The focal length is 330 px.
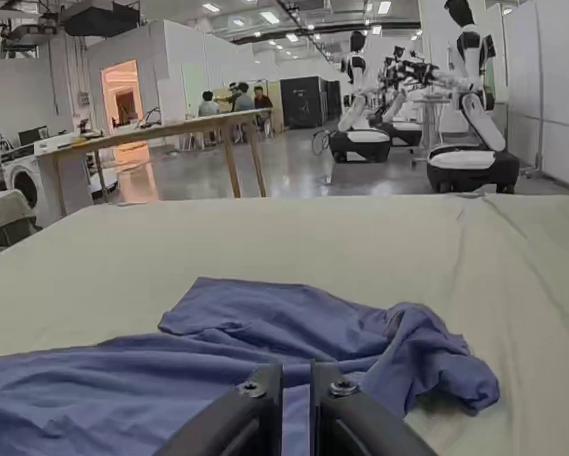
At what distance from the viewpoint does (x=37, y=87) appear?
5.916m

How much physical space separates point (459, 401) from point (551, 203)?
0.824 m

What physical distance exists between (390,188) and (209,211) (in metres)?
2.075

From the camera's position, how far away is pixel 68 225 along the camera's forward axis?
3.755 feet

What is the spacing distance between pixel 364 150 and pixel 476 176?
1.690m

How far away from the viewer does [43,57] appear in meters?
5.871

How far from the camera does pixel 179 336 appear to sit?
43.0 centimetres

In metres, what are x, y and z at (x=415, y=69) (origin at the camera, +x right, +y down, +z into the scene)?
(0.892, -1.092, 2.003)

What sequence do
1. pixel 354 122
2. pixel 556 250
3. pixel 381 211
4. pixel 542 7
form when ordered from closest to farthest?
pixel 556 250, pixel 381 211, pixel 542 7, pixel 354 122

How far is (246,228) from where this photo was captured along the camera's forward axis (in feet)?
2.839

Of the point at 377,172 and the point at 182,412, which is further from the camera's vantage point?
the point at 377,172

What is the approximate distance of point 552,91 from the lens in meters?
2.170

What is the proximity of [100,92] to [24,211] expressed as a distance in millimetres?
6572

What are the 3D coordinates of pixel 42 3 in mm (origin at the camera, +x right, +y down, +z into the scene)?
(-5375, -4910, 4915)

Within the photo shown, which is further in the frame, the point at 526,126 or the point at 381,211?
the point at 526,126

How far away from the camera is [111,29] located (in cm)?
589.7

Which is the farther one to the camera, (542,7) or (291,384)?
(542,7)

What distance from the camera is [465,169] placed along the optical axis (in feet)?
6.930

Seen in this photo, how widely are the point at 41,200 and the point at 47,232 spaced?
5.639 ft

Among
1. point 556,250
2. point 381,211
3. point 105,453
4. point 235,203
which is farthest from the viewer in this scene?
point 235,203

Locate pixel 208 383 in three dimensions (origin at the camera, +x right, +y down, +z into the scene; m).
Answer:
(-0.092, 0.184, 0.362)

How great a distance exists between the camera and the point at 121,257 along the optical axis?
773 millimetres

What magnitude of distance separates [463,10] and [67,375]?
2838 mm
